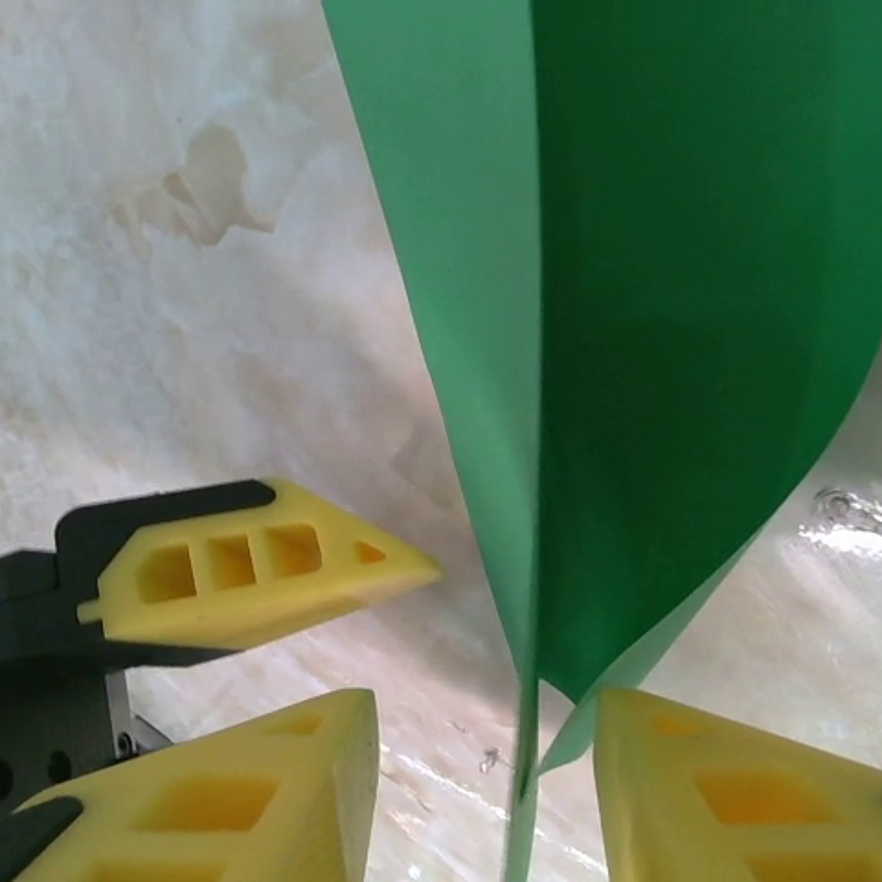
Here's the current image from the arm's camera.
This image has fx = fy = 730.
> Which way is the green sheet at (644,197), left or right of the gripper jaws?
right
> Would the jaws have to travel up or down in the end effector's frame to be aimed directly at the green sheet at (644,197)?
up
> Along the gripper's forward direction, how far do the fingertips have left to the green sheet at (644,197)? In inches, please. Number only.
1.7
